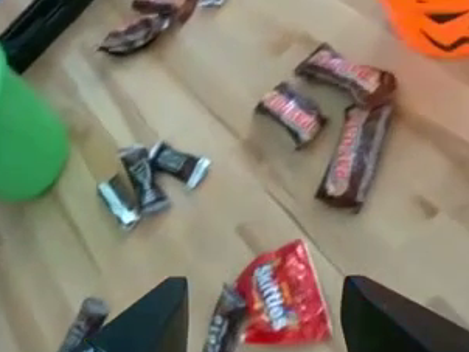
If someone at the camera is told to take the rightmost of the two, which do they pick, the brown candy bar near (373, 82) or the red packet near (275, 282)?
=> the brown candy bar
If a laser dot intended for the red packet near (275, 282) fell on the reddish-brown candy bar near (348, 176), would the dot be off to the right or left of where it should be?
=> right
Measuring distance in pixels from the image's bottom edge, which of the reddish-brown candy bar near (348, 176) or the red packet near (275, 282) is farther?
=> the reddish-brown candy bar
